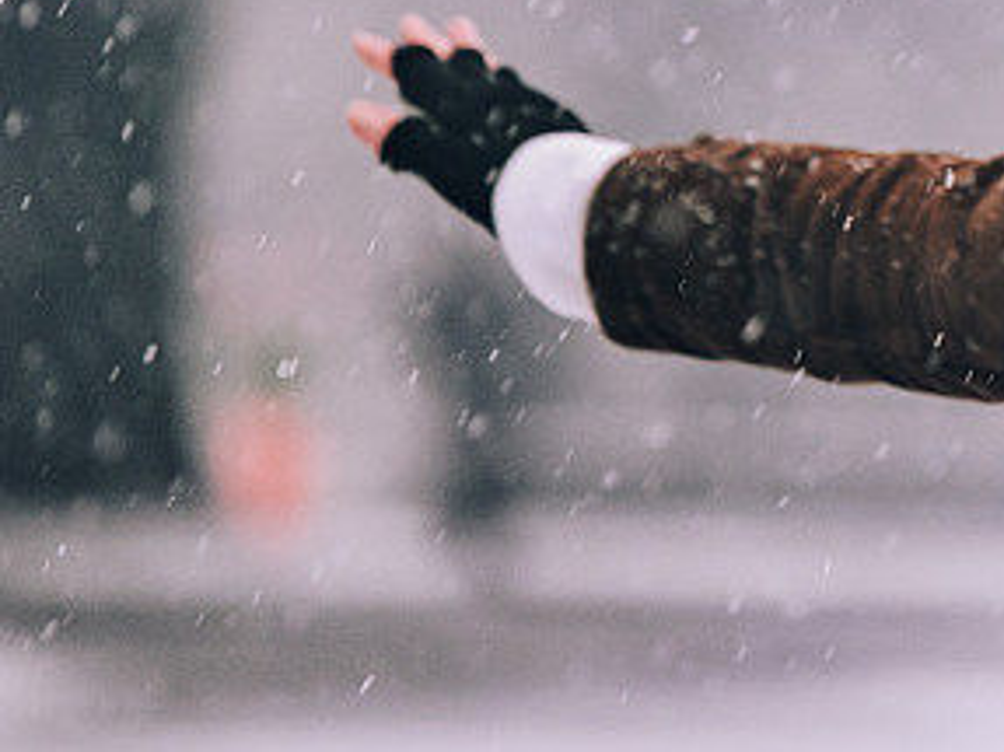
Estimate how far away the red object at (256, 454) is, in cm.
1060.4
